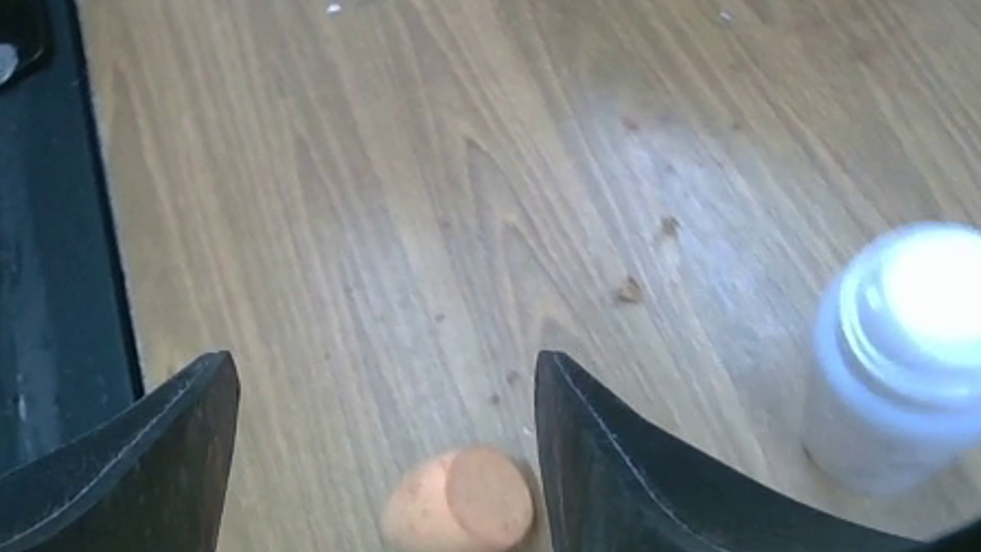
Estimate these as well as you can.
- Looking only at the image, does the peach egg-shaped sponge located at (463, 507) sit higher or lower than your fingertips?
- Lower.
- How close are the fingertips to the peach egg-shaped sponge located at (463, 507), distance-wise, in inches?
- 6.1 inches.
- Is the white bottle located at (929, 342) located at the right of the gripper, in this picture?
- Yes.
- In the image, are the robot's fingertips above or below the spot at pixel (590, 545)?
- Above.
